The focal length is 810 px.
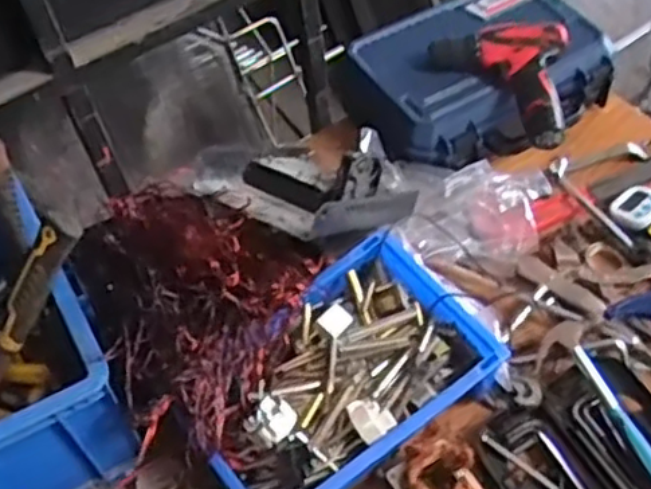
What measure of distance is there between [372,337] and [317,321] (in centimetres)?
6.7

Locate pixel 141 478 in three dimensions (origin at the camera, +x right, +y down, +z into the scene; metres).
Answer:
(-0.195, 0.251, 0.880)

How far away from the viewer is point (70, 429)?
0.785m

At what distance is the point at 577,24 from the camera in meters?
1.170

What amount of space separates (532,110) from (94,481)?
68.5cm

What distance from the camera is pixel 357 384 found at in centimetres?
85.4

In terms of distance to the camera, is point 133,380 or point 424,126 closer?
point 133,380

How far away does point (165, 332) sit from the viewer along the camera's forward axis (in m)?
0.792

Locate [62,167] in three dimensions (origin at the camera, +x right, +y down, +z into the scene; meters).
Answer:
(-0.446, -0.131, 1.437)

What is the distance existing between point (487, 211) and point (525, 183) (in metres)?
0.062

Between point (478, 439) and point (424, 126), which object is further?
point (424, 126)

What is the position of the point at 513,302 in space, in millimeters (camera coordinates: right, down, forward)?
(235, 73, 990)

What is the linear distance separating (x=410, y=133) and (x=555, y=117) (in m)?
0.196

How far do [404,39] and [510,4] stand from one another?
0.703 feet

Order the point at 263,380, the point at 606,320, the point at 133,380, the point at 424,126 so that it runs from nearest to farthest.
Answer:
the point at 133,380 → the point at 263,380 → the point at 606,320 → the point at 424,126

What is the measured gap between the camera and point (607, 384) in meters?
0.872

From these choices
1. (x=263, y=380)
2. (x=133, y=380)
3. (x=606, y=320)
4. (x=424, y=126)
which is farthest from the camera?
(x=424, y=126)

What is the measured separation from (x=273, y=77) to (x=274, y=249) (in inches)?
31.08

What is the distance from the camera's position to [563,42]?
108.7 cm

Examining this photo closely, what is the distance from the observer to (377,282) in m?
0.922

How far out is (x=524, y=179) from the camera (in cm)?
104.2

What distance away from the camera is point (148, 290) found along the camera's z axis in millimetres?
800

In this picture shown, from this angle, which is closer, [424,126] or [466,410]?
[466,410]
